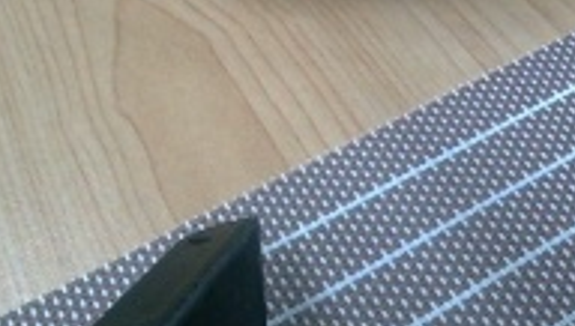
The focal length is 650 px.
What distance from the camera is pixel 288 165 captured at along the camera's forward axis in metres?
0.125

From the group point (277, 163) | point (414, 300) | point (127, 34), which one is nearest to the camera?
point (414, 300)

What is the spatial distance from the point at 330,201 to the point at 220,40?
0.158 feet

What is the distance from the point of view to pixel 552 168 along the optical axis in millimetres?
114

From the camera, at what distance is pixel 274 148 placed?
0.421ft

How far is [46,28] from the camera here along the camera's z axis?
157 millimetres

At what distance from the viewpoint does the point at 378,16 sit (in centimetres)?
14.5

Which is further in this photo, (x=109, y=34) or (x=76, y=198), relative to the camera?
(x=109, y=34)

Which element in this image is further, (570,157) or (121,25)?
(121,25)

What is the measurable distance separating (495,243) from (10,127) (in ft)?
0.319

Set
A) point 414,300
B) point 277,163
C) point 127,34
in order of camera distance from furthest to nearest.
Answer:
1. point 127,34
2. point 277,163
3. point 414,300

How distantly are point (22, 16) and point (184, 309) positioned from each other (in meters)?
0.112

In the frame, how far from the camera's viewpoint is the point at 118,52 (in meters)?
0.150

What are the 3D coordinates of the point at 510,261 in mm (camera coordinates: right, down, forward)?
(38, 17, 106)

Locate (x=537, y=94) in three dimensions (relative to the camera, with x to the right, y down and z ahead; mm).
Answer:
(50, -14, 125)

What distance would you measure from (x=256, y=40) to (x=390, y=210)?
0.169ft

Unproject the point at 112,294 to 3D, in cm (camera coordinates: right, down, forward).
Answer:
(-2.9, 2.2, 11.5)

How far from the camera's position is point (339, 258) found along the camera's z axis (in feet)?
0.367

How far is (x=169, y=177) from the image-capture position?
0.421 ft

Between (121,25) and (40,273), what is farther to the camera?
(121,25)

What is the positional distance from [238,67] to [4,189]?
5.0 cm

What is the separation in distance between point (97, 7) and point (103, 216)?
56 mm

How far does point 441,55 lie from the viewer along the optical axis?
0.135m
